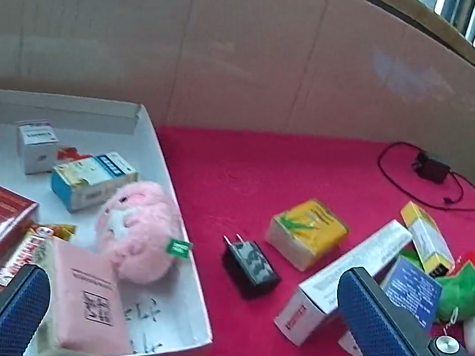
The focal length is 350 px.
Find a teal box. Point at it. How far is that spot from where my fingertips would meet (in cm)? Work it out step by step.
Where the fingertips would meet: at (192, 267), depth: about 13.1 cm
Teal box: at (93, 180), depth: about 28.0 cm
Forward = object depth - fingertip depth = 28.0 - 13.1 = 14.9 cm
Right of the fingertips: about -8.2 cm
Down from the fingertips: about -3.2 cm
Distance = sqrt(forward^2 + right^2 + down^2) = sqrt(14.9^2 + (-8.2)^2 + (-3.2)^2) = 17.3 cm
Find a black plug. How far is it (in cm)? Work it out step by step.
Location: (251, 265)
Edge pixels: (228, 239), (266, 294)
Size in the image = sqrt((266 - 228)^2 + (294 - 239)^2) = 67 px
Actual size: about 5.3 cm
Distance = focal length * actual size / size in the image = 350 * 5.3 / 67 = 27.7 cm
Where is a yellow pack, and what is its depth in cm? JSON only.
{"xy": [308, 234], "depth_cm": 29.0}
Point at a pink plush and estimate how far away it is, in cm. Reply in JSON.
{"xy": [141, 228], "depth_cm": 21.8}
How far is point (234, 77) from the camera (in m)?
0.464
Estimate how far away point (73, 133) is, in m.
0.385
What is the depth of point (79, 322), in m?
0.156
